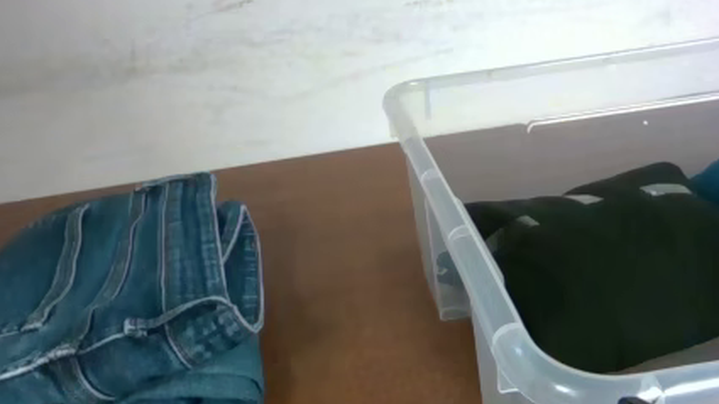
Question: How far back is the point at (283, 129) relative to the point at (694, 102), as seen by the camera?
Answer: Around 24.0 cm

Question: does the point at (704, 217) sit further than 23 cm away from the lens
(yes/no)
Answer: Yes

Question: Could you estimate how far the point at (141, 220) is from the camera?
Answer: Around 40.3 cm

